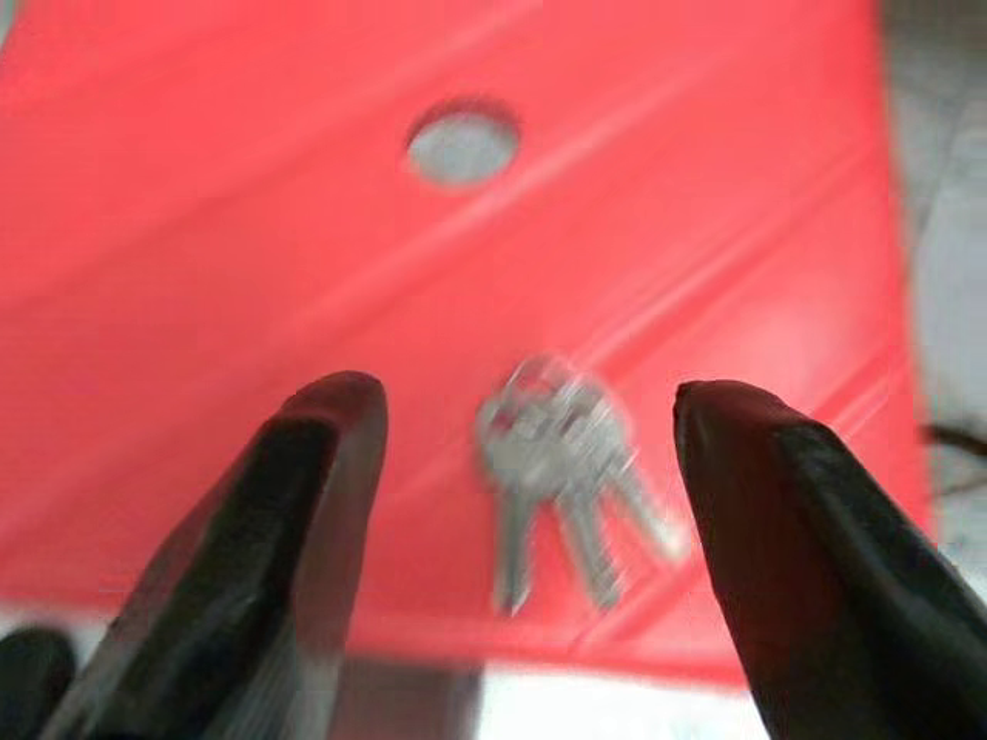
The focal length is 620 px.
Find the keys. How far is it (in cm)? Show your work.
Position in the image: (559, 463)
Endpoints: (564, 364), (593, 604)
Apparent size = √((593 - 564)² + (604 - 364)²) = 242 px
True size ≈ 5.5 cm
Depth = focal length · true size / apparent size = 620 · 5.5 / 242 = 14.1 cm
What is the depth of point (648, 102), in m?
0.178
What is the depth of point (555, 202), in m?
0.169
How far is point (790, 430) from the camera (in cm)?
7.0
